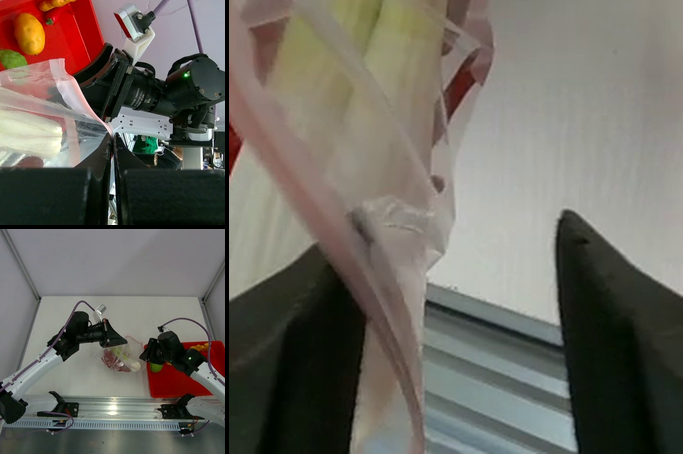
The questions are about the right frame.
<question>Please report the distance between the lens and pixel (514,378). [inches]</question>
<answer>15.5</answer>
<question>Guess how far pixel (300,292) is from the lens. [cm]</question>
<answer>11.0</answer>
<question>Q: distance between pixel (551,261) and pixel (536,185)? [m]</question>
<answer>0.039</answer>
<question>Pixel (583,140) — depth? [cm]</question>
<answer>33.1</answer>
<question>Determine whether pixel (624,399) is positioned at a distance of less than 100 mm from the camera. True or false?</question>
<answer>true</answer>
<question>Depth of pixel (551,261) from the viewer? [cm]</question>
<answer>36.0</answer>
